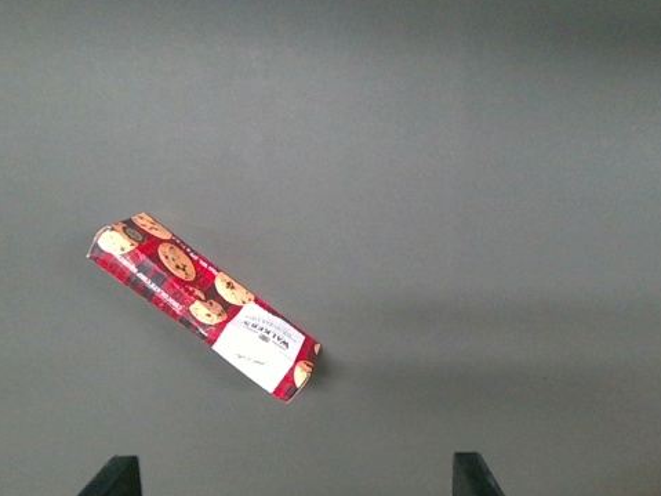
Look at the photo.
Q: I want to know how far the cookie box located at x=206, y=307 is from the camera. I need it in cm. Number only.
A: 48.8
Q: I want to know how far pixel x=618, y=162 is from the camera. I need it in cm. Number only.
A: 53.8
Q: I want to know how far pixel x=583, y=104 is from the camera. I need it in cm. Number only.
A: 53.0
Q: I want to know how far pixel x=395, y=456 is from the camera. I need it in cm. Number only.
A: 58.2
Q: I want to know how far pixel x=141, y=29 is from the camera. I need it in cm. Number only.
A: 51.8
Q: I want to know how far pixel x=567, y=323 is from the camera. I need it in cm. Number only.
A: 56.0
